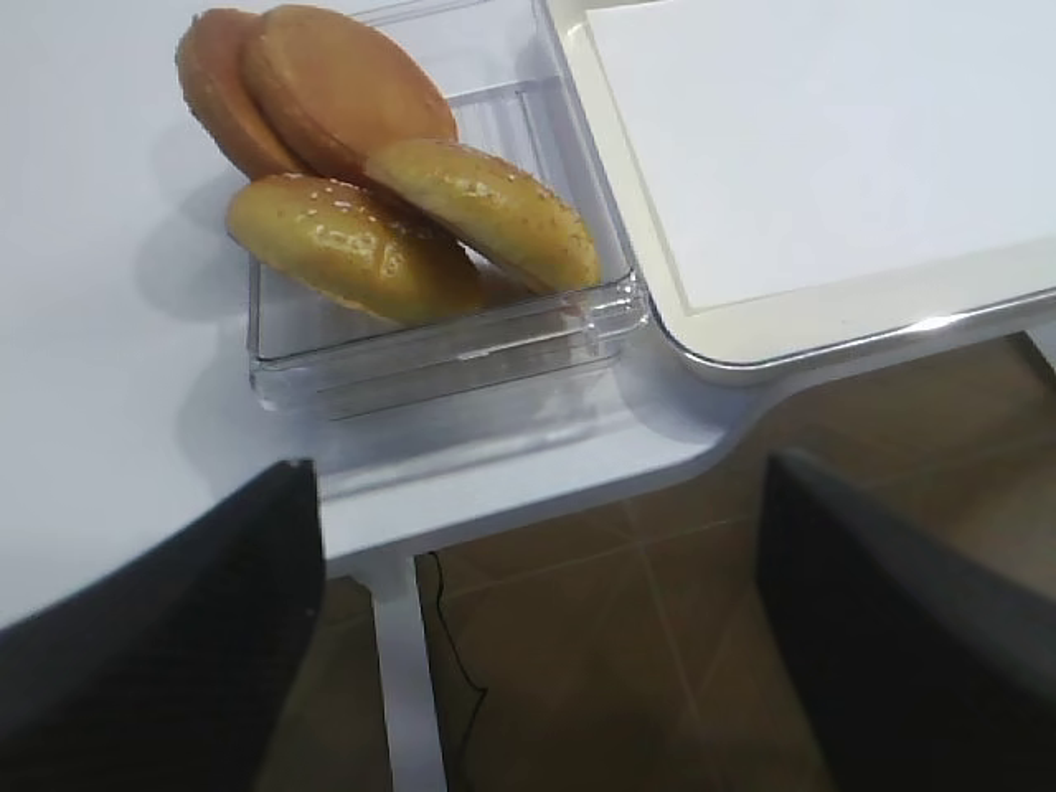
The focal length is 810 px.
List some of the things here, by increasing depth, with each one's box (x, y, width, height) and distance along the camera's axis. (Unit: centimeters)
- sesame bread bun: [365, 140, 236, 154]; 25.4 cm
- sesame bread bun: [226, 175, 259, 150]; 25.9 cm
- clear plastic tray: [248, 0, 399, 419]; 27.0 cm
- sesame bread bun: [175, 8, 132, 172]; 31.8 cm
- sesame bread bun: [243, 5, 214, 177]; 33.0 cm
- white cutting board: [549, 0, 507, 366]; 35.9 cm

